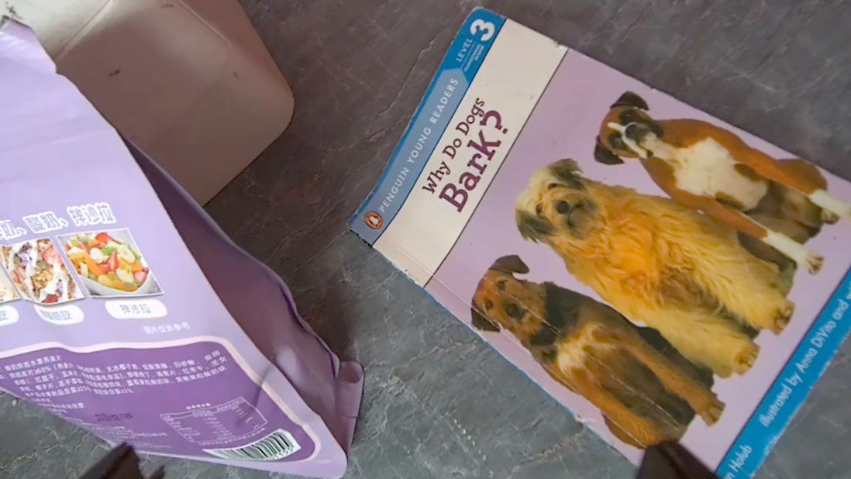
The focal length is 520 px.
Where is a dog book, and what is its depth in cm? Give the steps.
Location: (640, 237)
Edges: (542, 386), (699, 110)
Span in pixels = √((699 − 542)² + (386 − 110)²) = 318 px
Physical span ≈ 15.0 cm
Depth = focal length × physical span / span in pixels = 520 × 15.0 / 318 = 24.5 cm
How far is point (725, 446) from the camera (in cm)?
23.1
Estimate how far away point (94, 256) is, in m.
0.20
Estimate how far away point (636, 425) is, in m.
0.25
